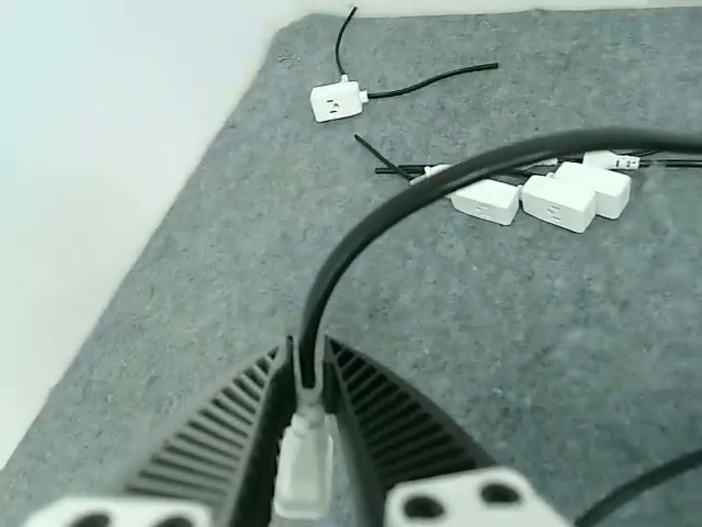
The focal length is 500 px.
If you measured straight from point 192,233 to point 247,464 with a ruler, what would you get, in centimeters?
Roughly 29.3 centimeters in a straight line.
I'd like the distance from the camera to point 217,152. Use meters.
The camera is 0.382 meters from point 217,152.
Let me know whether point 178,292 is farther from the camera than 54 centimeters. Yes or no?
no
